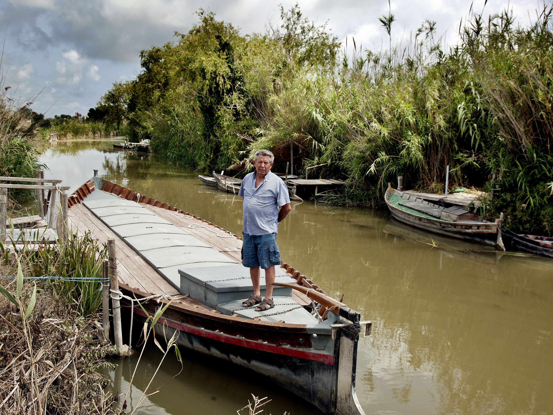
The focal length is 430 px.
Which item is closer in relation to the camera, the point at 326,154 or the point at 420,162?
the point at 420,162

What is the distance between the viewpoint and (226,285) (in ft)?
14.7

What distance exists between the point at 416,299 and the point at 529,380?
2.36 meters

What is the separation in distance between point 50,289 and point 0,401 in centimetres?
203

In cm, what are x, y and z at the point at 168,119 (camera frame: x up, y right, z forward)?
(710, -867, 3396)

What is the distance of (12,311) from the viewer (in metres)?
3.06

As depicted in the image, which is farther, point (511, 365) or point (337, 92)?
point (337, 92)

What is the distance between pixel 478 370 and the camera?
4.85 meters

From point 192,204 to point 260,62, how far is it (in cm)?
983

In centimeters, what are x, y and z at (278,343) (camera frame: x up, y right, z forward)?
(-123, 2, 385)

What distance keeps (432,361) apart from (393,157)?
10364mm

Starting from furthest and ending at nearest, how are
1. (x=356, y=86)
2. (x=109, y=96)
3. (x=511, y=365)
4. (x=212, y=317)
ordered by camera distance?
(x=109, y=96) > (x=356, y=86) > (x=511, y=365) > (x=212, y=317)

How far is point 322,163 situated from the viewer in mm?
17474

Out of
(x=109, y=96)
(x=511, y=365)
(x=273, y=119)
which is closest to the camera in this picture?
(x=511, y=365)

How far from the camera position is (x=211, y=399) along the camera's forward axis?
405cm

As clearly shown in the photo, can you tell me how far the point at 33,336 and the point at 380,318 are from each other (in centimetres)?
456

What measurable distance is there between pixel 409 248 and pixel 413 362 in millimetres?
5504

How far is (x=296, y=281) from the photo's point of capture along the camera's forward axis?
530 centimetres

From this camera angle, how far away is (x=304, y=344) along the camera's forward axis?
12.2 ft

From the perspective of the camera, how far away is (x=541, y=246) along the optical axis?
928cm

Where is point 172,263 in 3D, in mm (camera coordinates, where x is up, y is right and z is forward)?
(-742, -1386, 5635)

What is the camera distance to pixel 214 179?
2015cm

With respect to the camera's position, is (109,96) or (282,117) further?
(109,96)
